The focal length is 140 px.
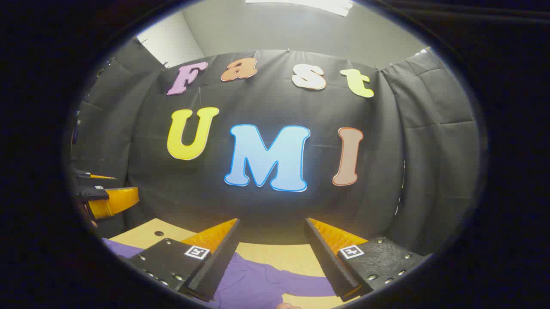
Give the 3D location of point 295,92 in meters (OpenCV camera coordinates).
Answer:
(0.092, -0.341, 0.562)

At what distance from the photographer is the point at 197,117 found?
24.30 inches

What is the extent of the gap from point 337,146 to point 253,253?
1.898 ft

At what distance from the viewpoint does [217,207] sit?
567mm

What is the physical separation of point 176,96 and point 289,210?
891 millimetres

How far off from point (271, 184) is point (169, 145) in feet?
1.791

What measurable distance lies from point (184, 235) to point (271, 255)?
48.4cm

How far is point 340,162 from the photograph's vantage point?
537 mm

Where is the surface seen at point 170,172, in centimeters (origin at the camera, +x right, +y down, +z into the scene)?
(-52.3, 8.1, 54.3)

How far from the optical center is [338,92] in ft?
1.821

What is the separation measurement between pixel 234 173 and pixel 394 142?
0.807 m

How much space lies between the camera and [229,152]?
57.9cm

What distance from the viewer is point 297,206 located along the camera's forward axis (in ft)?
1.750

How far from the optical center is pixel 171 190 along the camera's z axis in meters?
0.540

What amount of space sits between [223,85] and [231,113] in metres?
0.207

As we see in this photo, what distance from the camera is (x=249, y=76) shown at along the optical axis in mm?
587

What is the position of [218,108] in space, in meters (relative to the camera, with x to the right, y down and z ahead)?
(-0.280, -0.270, 0.592)

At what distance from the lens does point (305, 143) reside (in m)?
0.544
